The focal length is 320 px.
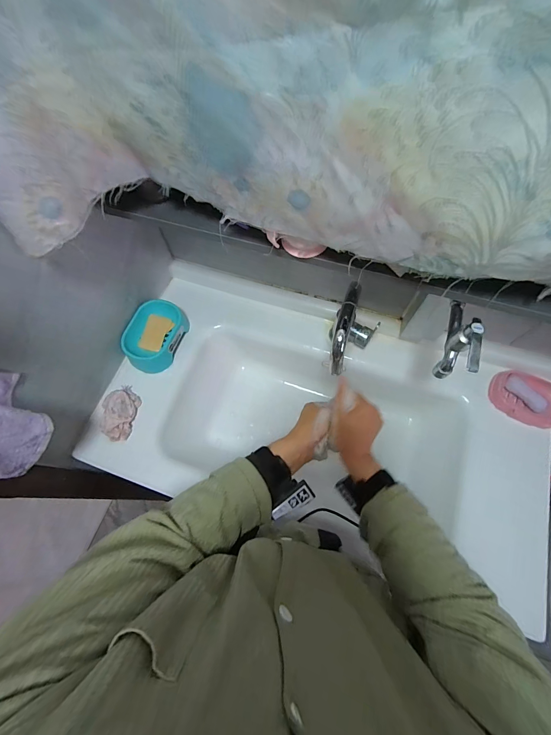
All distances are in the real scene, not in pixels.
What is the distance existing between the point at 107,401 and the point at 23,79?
0.521m

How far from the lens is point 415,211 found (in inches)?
12.49

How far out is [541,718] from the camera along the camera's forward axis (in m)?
0.256

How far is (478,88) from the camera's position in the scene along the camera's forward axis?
0.228 metres

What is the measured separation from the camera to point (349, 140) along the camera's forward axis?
0.285m

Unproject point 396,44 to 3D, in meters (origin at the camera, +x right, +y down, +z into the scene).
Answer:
(0.085, -0.226, 0.225)

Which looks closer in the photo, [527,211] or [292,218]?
[527,211]

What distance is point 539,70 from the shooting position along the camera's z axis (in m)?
0.212

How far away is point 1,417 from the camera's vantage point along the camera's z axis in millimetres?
426

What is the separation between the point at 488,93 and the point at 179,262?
715 millimetres

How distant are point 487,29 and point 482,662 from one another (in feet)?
1.652

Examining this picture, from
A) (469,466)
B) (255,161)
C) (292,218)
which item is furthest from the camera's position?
(469,466)

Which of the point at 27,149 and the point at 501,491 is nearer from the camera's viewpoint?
the point at 27,149

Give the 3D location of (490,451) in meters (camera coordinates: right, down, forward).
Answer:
(0.432, 0.168, 0.647)

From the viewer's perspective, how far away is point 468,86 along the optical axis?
0.230 m

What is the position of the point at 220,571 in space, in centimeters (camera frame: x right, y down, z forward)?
(-5.9, 22.1, 34.9)

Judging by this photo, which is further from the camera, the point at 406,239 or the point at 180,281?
the point at 180,281

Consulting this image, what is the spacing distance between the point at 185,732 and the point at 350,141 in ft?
1.409

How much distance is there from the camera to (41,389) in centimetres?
56.8

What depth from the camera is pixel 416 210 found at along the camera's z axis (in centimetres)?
31.6

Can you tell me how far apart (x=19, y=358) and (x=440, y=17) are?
626 millimetres

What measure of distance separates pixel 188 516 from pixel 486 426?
1.955 feet

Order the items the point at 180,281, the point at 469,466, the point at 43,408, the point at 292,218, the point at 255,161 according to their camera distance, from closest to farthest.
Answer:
the point at 255,161, the point at 292,218, the point at 43,408, the point at 469,466, the point at 180,281
